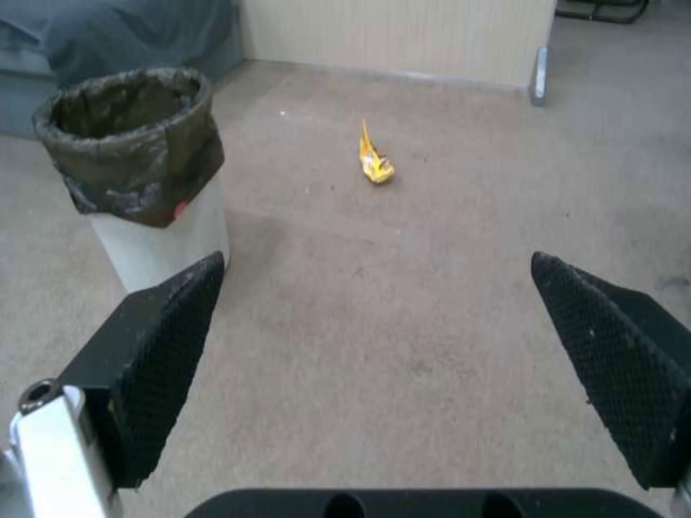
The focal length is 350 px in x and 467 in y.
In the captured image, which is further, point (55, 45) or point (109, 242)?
point (55, 45)

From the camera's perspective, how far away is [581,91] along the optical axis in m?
1.356

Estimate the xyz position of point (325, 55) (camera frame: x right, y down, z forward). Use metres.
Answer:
(-0.094, -0.680, 1.565)

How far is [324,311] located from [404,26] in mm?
1109

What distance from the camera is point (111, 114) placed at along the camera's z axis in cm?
65.8

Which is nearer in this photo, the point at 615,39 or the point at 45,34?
the point at 45,34

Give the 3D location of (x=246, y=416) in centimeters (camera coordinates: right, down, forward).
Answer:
(-14.8, 17.4, 51.8)

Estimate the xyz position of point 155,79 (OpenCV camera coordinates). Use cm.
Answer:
(-36.6, -25.8, 67.0)

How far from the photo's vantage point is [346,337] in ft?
2.011

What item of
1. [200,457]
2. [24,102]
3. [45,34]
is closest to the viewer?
[200,457]

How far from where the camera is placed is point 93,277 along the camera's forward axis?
2.417 ft

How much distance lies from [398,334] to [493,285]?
0.221 m

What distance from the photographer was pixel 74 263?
0.774 meters

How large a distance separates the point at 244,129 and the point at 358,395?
0.876 meters

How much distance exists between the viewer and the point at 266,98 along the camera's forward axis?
1355mm

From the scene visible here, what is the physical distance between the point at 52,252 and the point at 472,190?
1016 mm

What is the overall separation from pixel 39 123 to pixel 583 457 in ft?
2.811

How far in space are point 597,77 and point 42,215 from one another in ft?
6.442

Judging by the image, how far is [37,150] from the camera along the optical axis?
1106 mm

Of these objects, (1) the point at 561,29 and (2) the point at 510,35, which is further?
(1) the point at 561,29

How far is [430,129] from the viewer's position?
3.779 ft

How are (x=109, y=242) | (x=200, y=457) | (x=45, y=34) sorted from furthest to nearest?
(x=45, y=34) → (x=109, y=242) → (x=200, y=457)

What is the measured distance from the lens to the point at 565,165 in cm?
98.2
